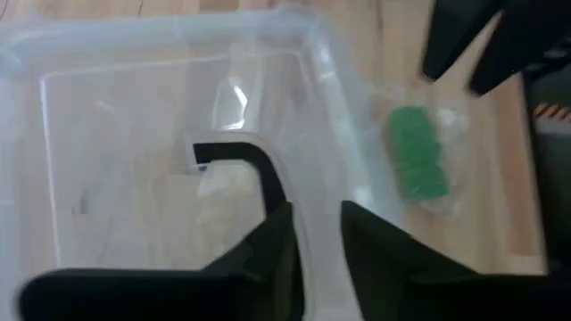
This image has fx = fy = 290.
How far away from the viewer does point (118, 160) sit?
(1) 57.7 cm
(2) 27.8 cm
2
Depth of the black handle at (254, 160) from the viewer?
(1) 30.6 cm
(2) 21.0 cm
1
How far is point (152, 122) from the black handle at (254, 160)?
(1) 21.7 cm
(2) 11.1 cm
2
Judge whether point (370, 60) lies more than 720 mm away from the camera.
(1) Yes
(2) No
2
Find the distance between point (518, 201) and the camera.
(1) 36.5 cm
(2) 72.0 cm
1
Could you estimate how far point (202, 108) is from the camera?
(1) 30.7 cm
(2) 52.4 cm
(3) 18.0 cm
1
